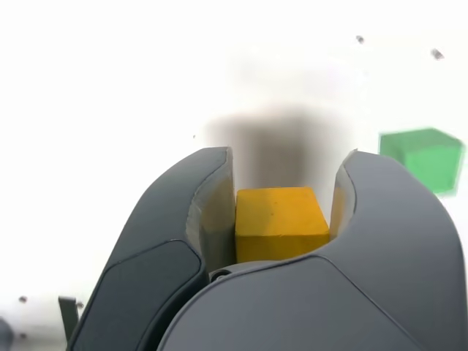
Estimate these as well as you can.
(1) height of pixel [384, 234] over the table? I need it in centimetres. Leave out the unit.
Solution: 16.8
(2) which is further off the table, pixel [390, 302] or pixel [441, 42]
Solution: pixel [390, 302]
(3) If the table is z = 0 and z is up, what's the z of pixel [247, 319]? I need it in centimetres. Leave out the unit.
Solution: 18.7
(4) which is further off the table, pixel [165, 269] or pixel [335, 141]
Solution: pixel [165, 269]
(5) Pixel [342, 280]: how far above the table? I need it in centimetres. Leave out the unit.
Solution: 18.0
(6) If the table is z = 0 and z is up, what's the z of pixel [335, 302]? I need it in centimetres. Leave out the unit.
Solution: 18.4
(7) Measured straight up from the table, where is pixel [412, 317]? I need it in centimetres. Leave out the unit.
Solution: 18.8
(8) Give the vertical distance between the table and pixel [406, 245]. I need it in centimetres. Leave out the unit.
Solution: 17.2
